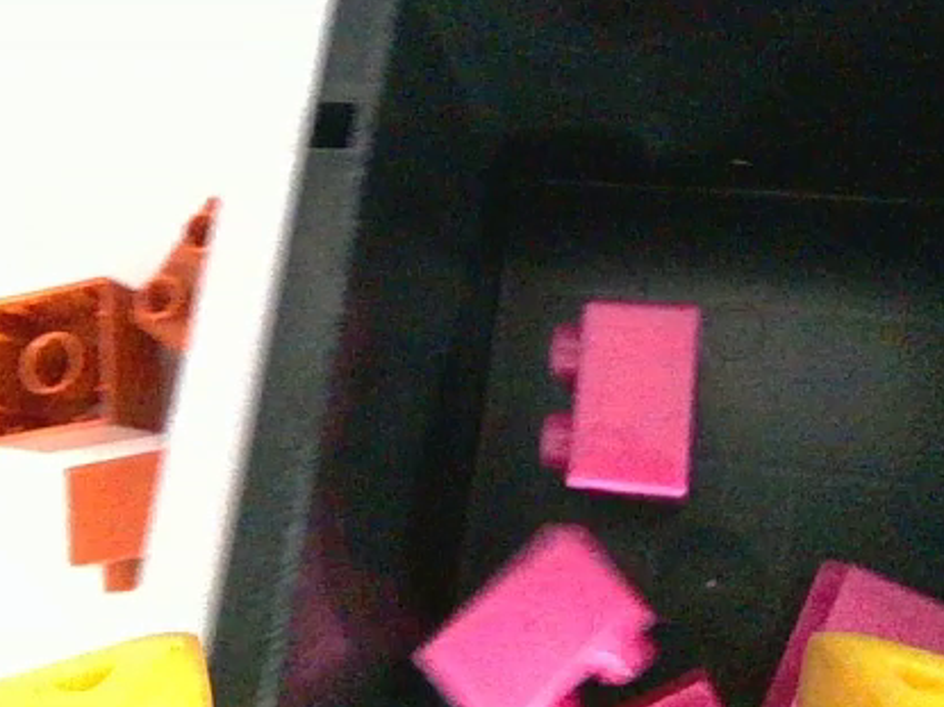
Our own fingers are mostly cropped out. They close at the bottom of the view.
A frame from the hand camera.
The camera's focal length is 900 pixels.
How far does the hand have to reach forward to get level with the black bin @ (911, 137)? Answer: 81 millimetres from the fingertips.
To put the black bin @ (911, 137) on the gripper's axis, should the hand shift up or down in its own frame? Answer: You'd move up.
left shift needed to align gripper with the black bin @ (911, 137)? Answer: no
